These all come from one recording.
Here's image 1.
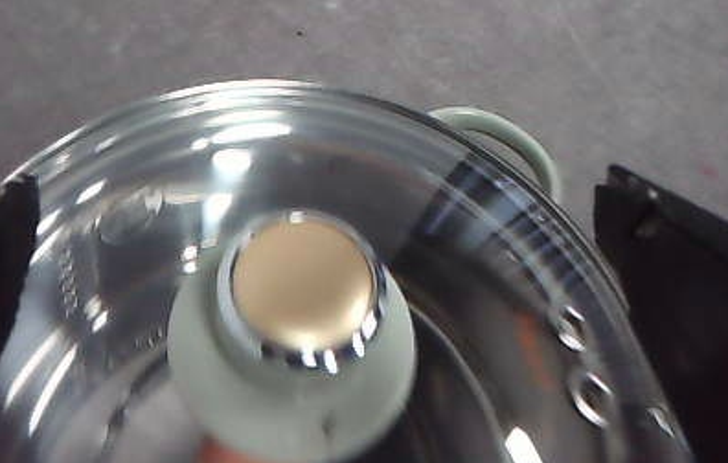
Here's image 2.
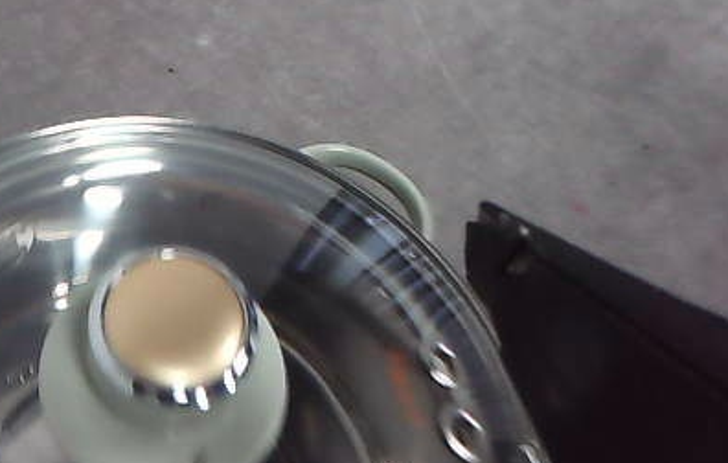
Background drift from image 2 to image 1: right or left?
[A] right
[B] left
A
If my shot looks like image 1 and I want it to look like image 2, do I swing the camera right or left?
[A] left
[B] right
B
